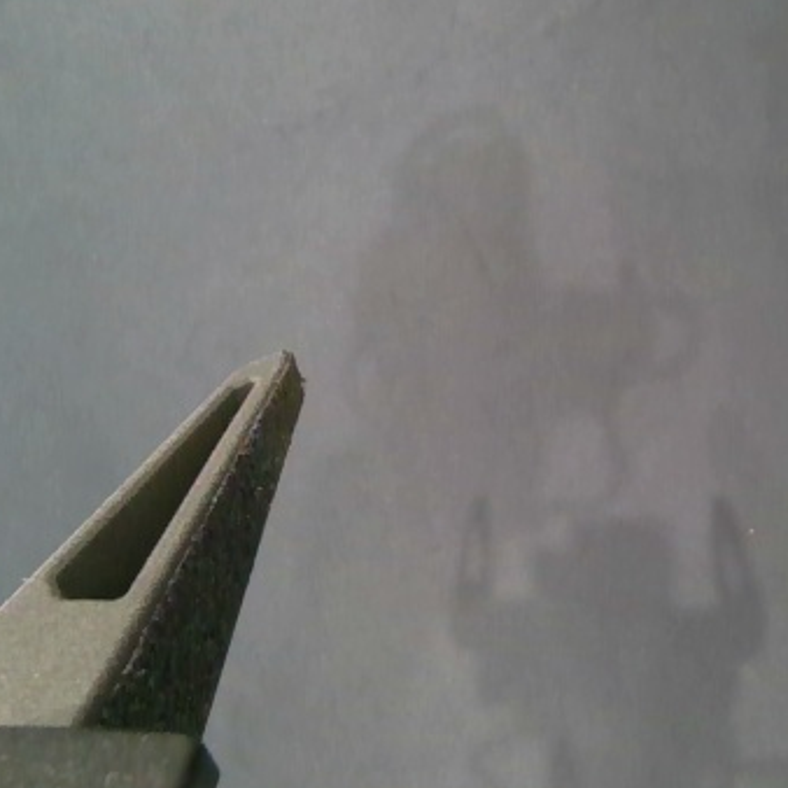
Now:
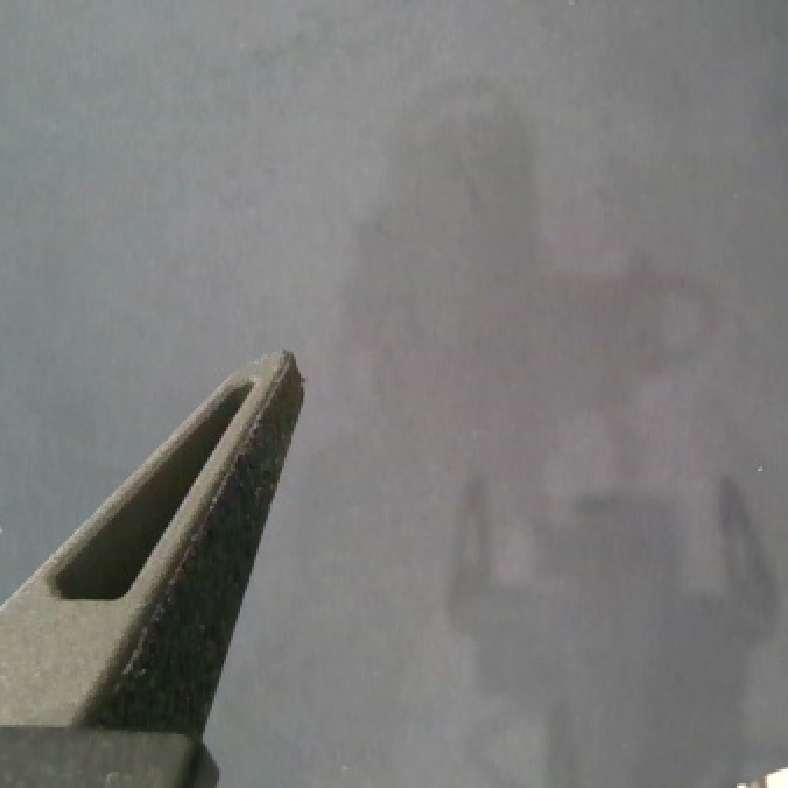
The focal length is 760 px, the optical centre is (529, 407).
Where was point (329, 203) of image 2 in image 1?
[345, 271]
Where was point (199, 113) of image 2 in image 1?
[222, 183]
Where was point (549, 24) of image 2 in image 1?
[554, 105]
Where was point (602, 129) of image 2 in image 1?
[604, 205]
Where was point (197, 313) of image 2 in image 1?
[216, 374]
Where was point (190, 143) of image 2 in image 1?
[212, 211]
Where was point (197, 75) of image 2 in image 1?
[220, 148]
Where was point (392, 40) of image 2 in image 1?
[407, 118]
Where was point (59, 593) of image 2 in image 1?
on the gripper
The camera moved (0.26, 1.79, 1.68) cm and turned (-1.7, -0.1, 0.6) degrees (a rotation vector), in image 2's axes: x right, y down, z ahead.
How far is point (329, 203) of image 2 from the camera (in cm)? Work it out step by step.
Match in image 1: (345, 271)
Lens distortion: small
Without the rotation = (345, 271) rotated by (1.7, 0.1, -0.6) degrees = (344, 250)
Parallax in y = 250 - 203 = 47 px
Pixels from centre = 250 - 407 = -157 px
Depth = (focal length · move down - pixels from centre · move ahead) / parallax = (760 · 1.79 - (-157) · 1.68) / 47 = (1360.4 - (-263.76)) / 47 = 1624.16 / 47 = 34.6 cm
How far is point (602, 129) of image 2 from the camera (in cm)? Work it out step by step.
Match in image 1: (604, 205)
Lens distortion: small
Without the rotation = (604, 205) rotated by (1.7, 0.1, -0.6) degrees = (604, 180)
Parallax in y = 180 - 129 = 51 px
Pixels from centre = 180 - 407 = -227 px
Depth = (focal length · move down - pixels from centre · move ahead) / parallax = (760 · 1.79 - (-227) · 1.68) / 51 = (1360.4 - (-381.36)) / 51 = 1741.76 / 51 = 34.2 cm
